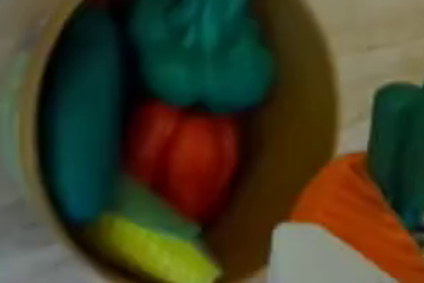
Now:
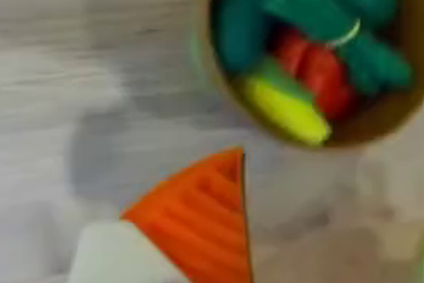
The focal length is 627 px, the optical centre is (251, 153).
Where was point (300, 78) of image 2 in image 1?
[162, 188]
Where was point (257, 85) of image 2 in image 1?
[114, 226]
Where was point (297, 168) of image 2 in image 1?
hidden
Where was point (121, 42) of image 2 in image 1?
out of view
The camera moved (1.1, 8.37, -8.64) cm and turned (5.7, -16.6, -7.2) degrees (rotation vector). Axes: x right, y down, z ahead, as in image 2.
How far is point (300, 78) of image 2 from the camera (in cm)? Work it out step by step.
In image 1: (162, 188)
Lens distortion: small
Corrected for the turn = (162, 188) rotated by (-5.7, 16.6, 7.2) degrees = (337, 251)
Disparity in y = 251 - 78 = 173 px
Pixels from centre = 251 - 153 = 98 px
Depth = (focal length × move down - pixels from centre × move ahead) / disparity = (627 × 8.37 - 98 × (-8.64)) / 173 = (5247.99 - (-846.72)) / 173 = 6094.71 / 173 = 35.2 cm
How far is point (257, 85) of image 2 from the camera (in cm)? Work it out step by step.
In image 1: (114, 226)
Lens distortion: small
Corrected for the turn = (114, 226) rotated by (-5.7, 16.6, 7.2) degrees = (285, 282)
Disparity in y = 282 - 85 = 197 px
Pixels from centre = 282 - 153 = 129 px
Depth = (focal length × move down - pixels from centre × move ahead) / disparity = (627 × 8.37 - 129 × (-8.64)) / 197 = (5247.99 - (-1114.56)) / 197 = 6362.55 / 197 = 32.3 cm
